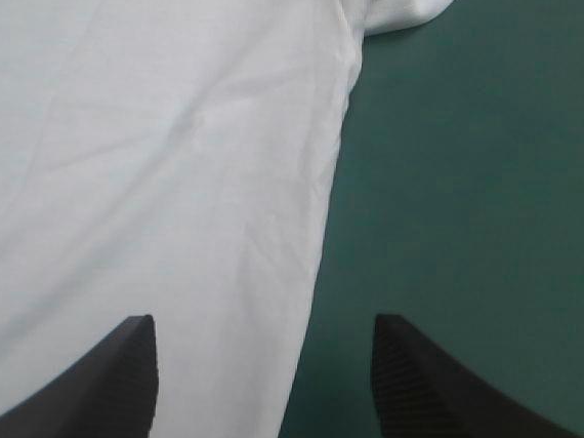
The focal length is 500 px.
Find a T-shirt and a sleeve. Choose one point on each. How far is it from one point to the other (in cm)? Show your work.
T-shirt: at (134, 149), depth ≈ 25.7 cm
Sleeve: at (389, 11), depth ≈ 26.8 cm
Gap across the image ≈ 15.1 cm
Depth gap = 26.8 - 25.7 = 1.1 cm
Straight-line distance = √(gap across the image² + depth gap²) = √(15.1² + 1.1²) = 15.1 cm
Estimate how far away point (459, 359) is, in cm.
22.3
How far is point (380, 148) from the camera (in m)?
0.256
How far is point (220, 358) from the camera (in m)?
0.226
